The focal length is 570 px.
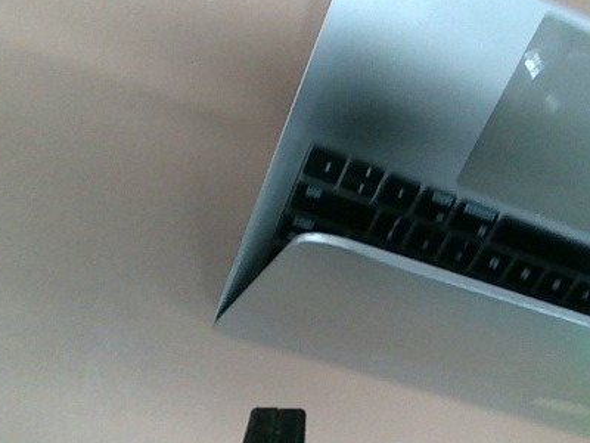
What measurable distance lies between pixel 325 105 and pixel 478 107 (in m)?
0.069

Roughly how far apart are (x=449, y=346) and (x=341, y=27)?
0.184 metres

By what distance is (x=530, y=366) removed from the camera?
32.7 cm

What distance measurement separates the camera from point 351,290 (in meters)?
0.302

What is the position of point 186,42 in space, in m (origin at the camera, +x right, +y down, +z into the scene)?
(-0.047, -0.077, 0.249)

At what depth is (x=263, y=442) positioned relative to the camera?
13.9cm

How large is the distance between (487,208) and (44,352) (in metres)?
0.257

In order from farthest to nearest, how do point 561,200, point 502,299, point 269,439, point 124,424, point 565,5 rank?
point 124,424, point 502,299, point 561,200, point 565,5, point 269,439

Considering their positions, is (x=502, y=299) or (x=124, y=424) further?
(x=124, y=424)

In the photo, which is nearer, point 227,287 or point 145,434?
point 227,287

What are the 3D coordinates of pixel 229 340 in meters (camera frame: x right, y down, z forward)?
(-0.037, 0.067, 0.326)

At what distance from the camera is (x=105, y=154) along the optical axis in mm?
274

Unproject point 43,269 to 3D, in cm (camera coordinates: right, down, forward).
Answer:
(-13.3, 2.5, 30.5)

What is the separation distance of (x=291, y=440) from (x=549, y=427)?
0.278 metres

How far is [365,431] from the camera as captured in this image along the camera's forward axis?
35.8cm

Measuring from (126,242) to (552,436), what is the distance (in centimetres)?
28.9

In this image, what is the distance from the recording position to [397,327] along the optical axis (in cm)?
31.3

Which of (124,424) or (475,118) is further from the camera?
(124,424)

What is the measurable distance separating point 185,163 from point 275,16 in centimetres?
8.0

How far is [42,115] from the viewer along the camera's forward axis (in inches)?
10.46

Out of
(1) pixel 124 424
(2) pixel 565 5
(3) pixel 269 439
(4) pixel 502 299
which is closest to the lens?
(3) pixel 269 439

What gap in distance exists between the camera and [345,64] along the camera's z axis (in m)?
0.246

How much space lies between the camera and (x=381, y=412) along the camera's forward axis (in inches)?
13.76
